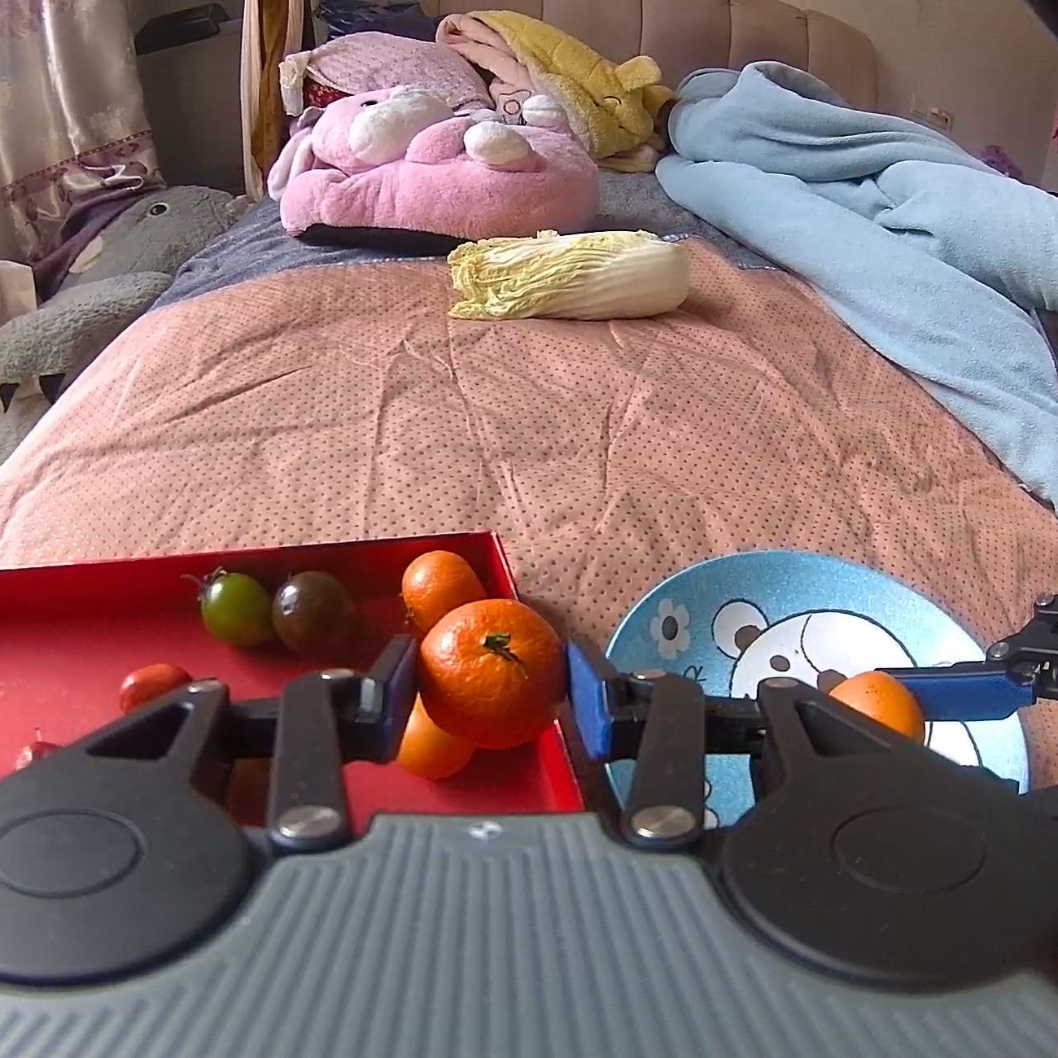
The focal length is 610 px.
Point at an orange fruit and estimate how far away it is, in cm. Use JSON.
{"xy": [439, 583], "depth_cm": 23.6}
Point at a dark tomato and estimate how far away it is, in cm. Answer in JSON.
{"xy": [315, 611], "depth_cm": 22.6}
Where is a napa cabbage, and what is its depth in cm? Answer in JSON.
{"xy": [577, 276], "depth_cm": 47.1}
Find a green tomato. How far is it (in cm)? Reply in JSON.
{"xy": [233, 609], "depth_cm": 23.1}
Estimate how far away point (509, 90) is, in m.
1.038
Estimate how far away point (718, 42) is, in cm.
141.9
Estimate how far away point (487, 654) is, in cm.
14.3
